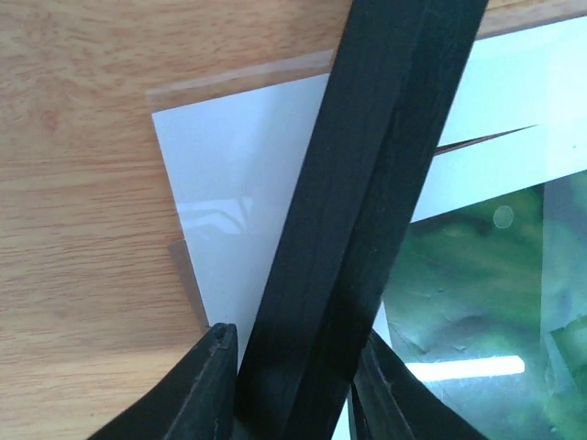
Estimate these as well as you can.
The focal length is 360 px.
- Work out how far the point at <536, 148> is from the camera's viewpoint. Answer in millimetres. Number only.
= 99
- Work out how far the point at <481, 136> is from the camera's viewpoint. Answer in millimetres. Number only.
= 98
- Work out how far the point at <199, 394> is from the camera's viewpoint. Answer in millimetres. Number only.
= 63
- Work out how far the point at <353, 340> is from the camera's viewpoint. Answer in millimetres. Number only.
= 78
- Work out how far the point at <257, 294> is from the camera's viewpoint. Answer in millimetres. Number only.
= 104
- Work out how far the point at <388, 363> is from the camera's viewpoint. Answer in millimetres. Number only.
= 70
